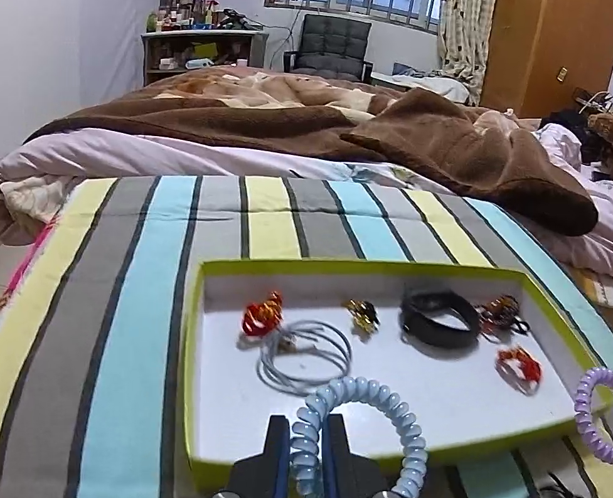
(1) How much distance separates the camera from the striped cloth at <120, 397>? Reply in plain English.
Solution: In camera coordinates, the striped cloth at <120, 397> has a depth of 19.1 cm.
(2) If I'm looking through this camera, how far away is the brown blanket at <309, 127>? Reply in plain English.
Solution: Looking through the camera, the brown blanket at <309, 127> is about 81.9 cm away.
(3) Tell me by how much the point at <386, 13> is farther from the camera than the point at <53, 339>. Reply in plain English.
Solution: The additional distance from the camera to the point at <386, 13>, beyond the point at <53, 339>, is 215.1 cm.
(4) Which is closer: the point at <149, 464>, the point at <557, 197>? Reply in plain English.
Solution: Between the point at <149, 464> and the point at <557, 197>, the lens is nearest to the point at <149, 464>.
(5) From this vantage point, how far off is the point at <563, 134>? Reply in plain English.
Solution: The z-distance from the camera to the point at <563, 134> is 102.3 cm.
